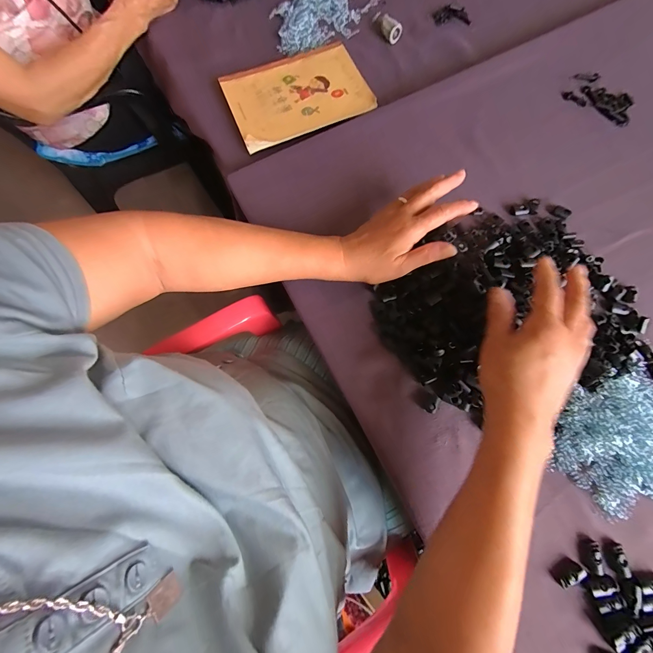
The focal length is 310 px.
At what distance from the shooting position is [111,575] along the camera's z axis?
0.159 m

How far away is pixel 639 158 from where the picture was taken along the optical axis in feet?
1.463

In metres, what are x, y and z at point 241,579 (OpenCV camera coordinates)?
(-0.055, 0.163, 0.201)

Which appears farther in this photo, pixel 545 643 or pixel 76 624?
pixel 545 643

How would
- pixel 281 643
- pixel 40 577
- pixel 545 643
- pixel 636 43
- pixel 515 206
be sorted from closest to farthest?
pixel 40 577, pixel 281 643, pixel 545 643, pixel 515 206, pixel 636 43

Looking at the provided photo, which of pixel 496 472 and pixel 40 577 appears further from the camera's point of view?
pixel 496 472

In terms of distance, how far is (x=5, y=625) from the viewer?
12.1cm

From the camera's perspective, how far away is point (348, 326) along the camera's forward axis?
38.1 centimetres

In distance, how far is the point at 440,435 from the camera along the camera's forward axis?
13.77 inches

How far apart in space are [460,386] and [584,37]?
0.612m

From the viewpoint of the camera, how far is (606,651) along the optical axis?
302mm

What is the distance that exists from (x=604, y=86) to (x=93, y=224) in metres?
0.718

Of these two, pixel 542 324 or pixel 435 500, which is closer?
pixel 542 324

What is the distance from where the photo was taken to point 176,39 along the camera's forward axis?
1.738 feet

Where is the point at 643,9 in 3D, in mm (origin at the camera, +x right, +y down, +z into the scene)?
(541, -541, 533)

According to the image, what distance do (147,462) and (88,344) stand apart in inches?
3.63

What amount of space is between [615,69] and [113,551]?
83.6 centimetres

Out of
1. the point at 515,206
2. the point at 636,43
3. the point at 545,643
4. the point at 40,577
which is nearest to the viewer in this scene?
the point at 40,577

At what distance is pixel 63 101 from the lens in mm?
501

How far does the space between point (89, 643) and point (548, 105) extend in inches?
28.48

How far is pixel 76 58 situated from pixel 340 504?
29.29 inches

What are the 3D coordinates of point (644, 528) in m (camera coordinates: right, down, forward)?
(0.337, 0.214, 0.331)

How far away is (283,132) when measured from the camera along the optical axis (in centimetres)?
47.0
